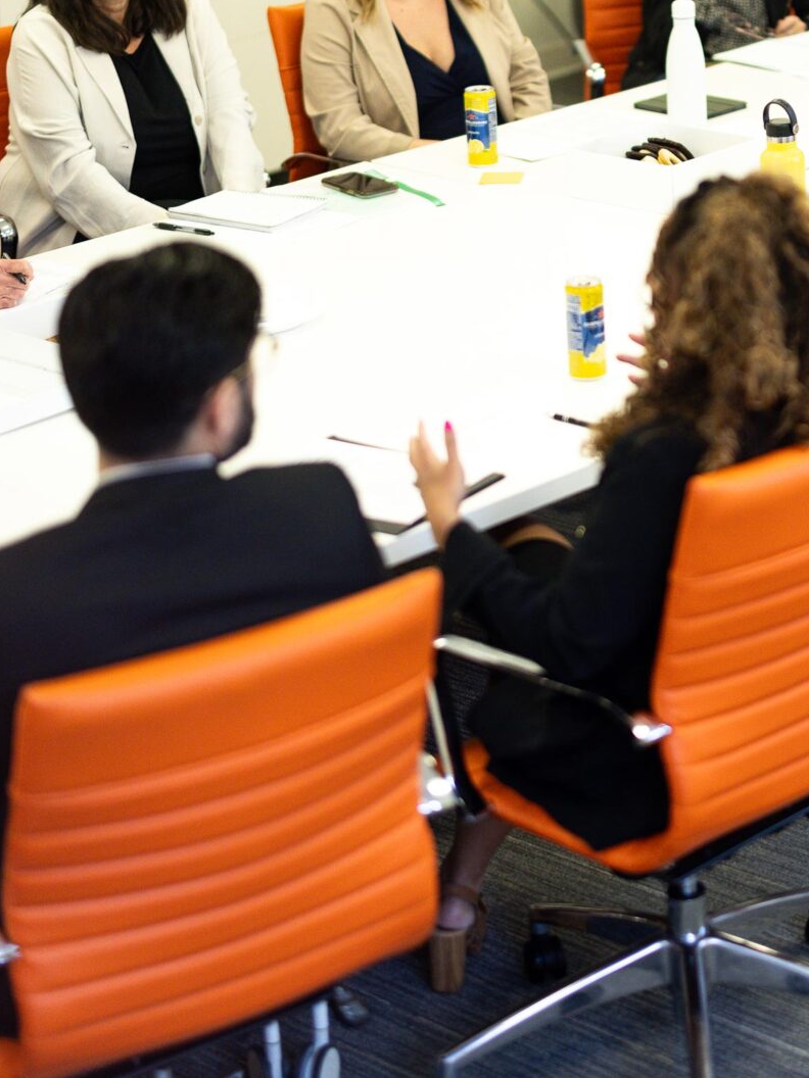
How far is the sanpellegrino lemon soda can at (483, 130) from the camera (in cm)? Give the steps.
Endpoints: (479, 84), (484, 166)
Actual size ≈ 16.3 cm
Size in pixels = √((484 − 479)² + (166 − 84)²) = 82 px
Focal length ≈ 2000 px
Depth = focal length × actual size ÷ size in pixels = 2000 × 16.3 ÷ 82 = 397.6 cm
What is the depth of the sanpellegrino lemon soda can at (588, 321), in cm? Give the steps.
Endpoints: (584, 276), (588, 378)
Actual size ≈ 14.7 cm
Size in pixels = √((588 − 584)² + (378 − 276)²) = 102 px
Depth = focal length × actual size ÷ size in pixels = 2000 × 14.7 ÷ 102 = 288.2 cm
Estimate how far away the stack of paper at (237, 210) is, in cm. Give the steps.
Endpoints: (169, 216), (324, 203)
Actual size ≈ 29.1 cm
Size in pixels = √((324 − 169)² + (216 − 203)²) = 156 px
Depth = focal length × actual size ÷ size in pixels = 2000 × 29.1 ÷ 156 = 373.1 cm
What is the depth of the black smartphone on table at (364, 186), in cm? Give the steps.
Endpoints: (322, 179), (395, 191)
Actual size ≈ 14.3 cm
Size in pixels = √((395 − 322)² + (191 − 179)²) = 74 px
Depth = focal length × actual size ÷ size in pixels = 2000 × 14.3 ÷ 74 = 386.5 cm
